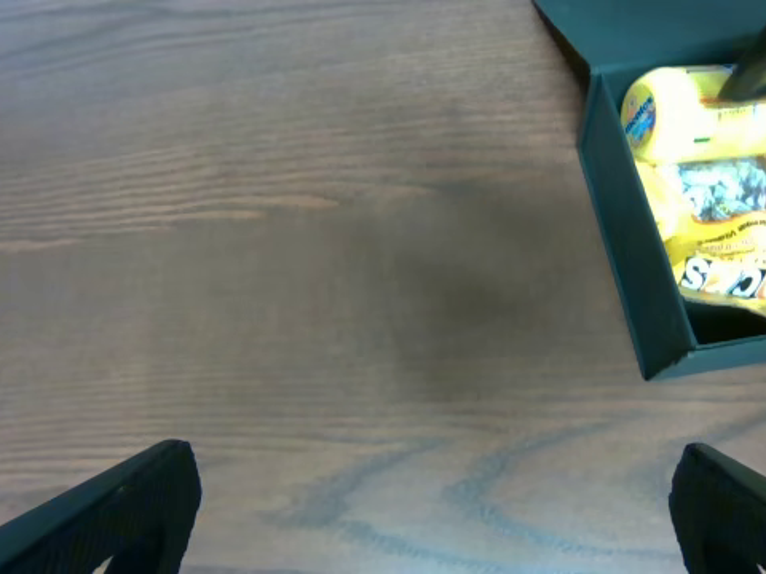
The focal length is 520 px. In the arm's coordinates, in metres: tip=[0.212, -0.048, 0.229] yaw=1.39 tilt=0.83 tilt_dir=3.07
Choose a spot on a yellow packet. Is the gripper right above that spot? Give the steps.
Yellow packet: at (739, 265)
Where the gripper would land: (471, 483)
Error right in the picture ≈ 0.162 m
Error up in the picture ≈ 0.122 m
Picture right, in the arm's axes = (cos(yaw), sin(yaw)) = (cos(1.39), sin(1.39)) = (0.180, 0.984)
Picture up, in the arm's axes = (-sin(yaw), cos(yaw)) = (-0.984, 0.180)
Move = error right · picture right + error up · picture up = 0.162 · (0.180, 0.984) + 0.122 · (-0.984, 0.180) = (-0.091, 0.181) m
Goal = tip + move = (0.212, -0.048) + (-0.091, 0.181) = (0.121, 0.133) m
Distance to move = √((-0.091)² + 0.181²) = 0.203 m
Lined up (within 0.02 m)? 0.203 ≥ 0.02, so no
